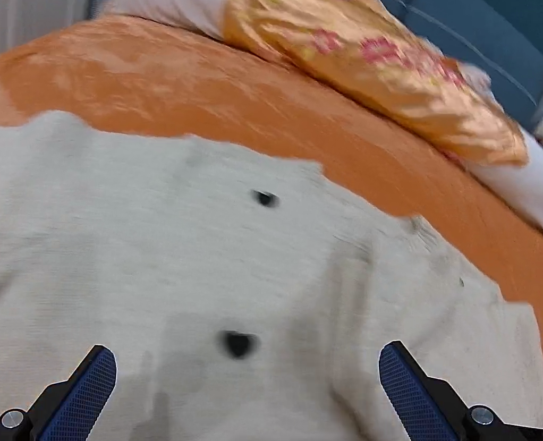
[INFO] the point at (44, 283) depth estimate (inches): 6
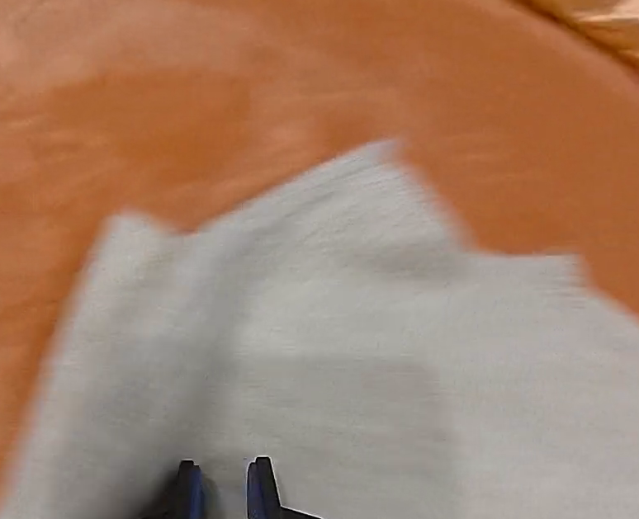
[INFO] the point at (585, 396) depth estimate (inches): 7
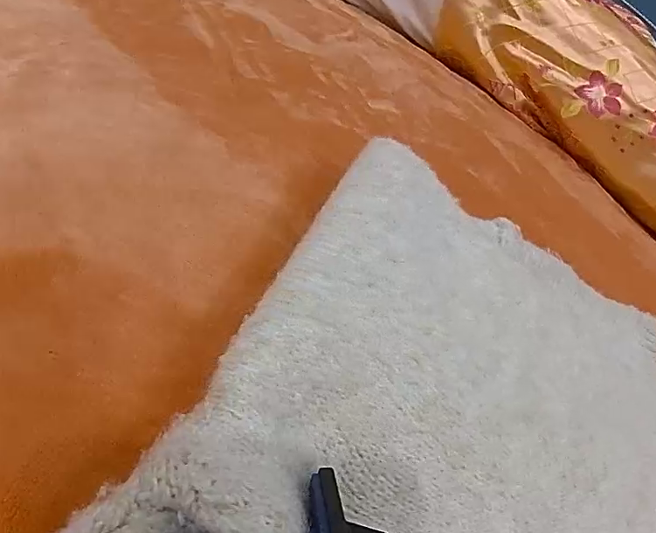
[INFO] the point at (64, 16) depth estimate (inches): 10
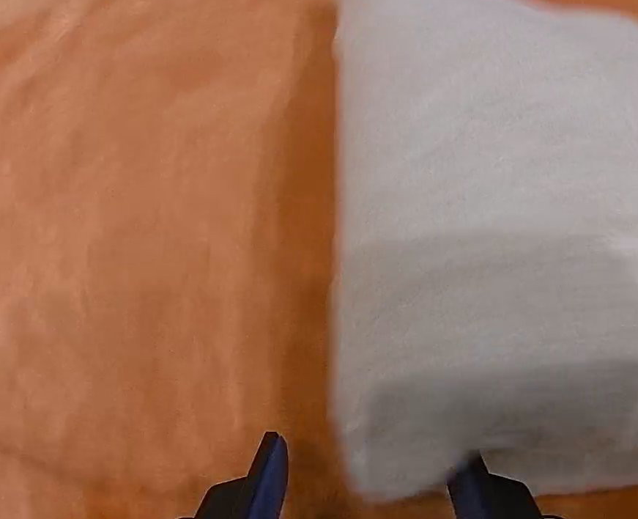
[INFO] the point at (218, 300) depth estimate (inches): 6
